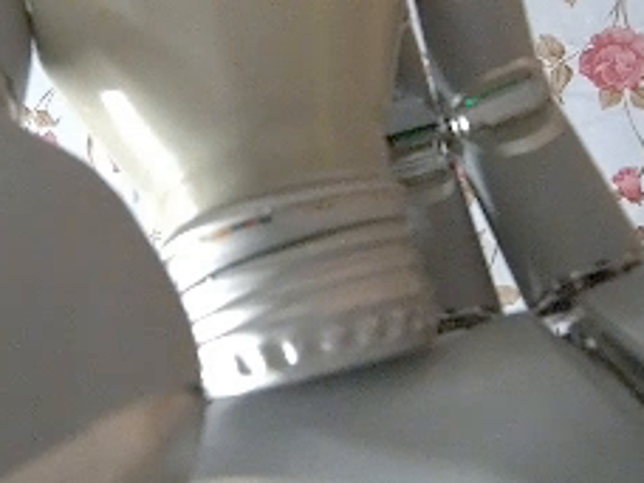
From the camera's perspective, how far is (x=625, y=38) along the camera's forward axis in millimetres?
534

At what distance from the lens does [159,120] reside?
80 millimetres

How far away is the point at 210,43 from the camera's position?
0.253 ft

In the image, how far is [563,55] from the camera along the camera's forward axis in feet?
1.781

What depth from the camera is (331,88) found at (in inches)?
3.20

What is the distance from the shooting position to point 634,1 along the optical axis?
0.530m

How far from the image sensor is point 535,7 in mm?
543

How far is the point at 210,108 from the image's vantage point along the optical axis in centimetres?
7.9
